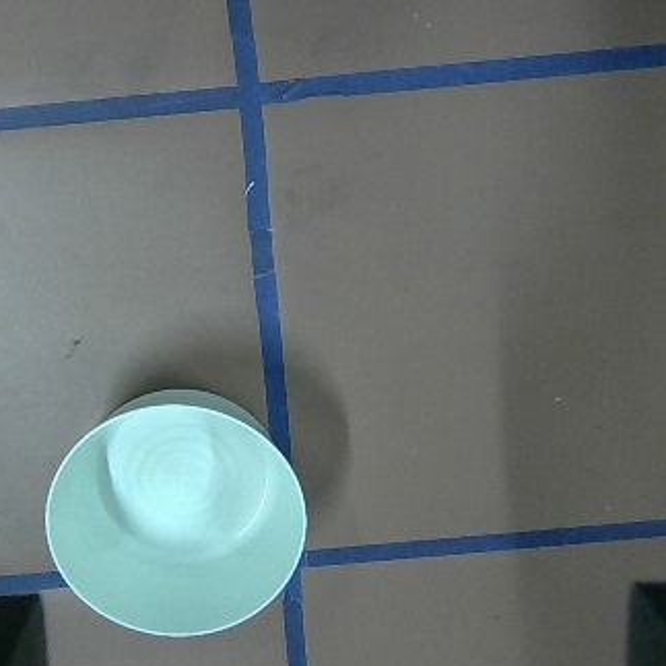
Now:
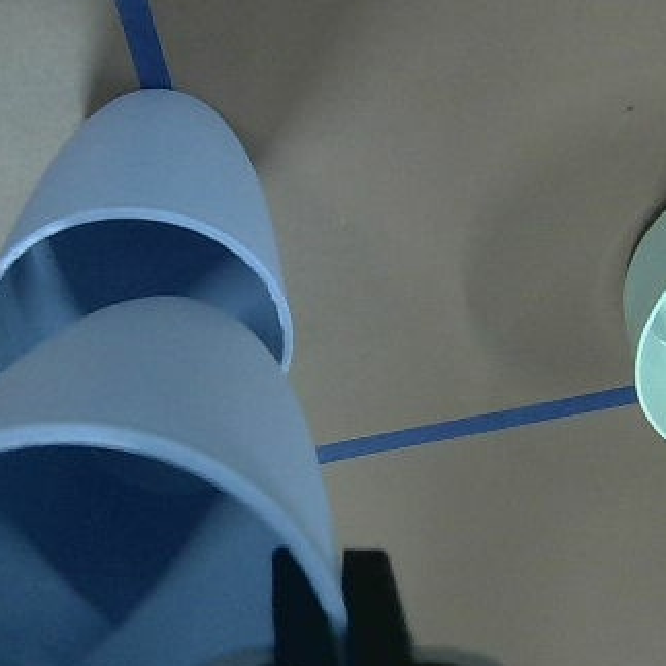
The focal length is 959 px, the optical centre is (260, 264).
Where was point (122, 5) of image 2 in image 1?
out of view
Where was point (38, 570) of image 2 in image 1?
out of view
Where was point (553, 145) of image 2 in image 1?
[25, 361]
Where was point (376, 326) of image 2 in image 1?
out of view
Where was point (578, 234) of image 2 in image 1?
[50, 431]
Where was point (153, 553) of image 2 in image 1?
out of view
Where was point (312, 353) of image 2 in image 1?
out of view
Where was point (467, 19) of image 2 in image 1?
out of view
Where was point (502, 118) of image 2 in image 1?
out of view
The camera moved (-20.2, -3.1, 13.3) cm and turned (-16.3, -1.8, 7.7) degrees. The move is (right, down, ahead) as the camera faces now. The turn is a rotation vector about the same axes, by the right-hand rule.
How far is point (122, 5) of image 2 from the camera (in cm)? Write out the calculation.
Match in image 1: out of view, so can't triangulate
Depth ≈ 30.0 cm
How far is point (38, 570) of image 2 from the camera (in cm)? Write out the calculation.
Match in image 1: out of view, so can't triangulate
Depth ≈ 19.6 cm
